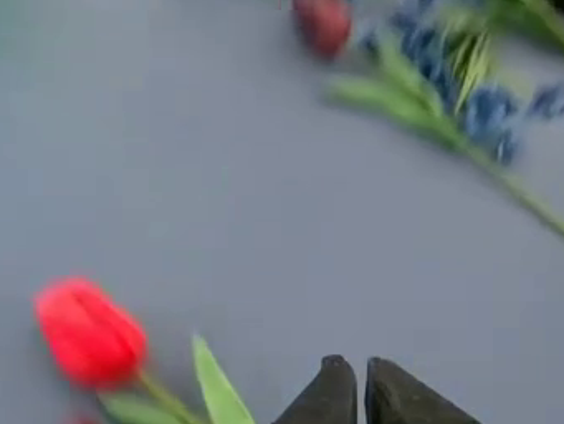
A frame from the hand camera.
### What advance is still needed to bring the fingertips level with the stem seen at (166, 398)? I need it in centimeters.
That'd be 10.2 centimeters.

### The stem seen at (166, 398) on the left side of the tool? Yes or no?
Yes

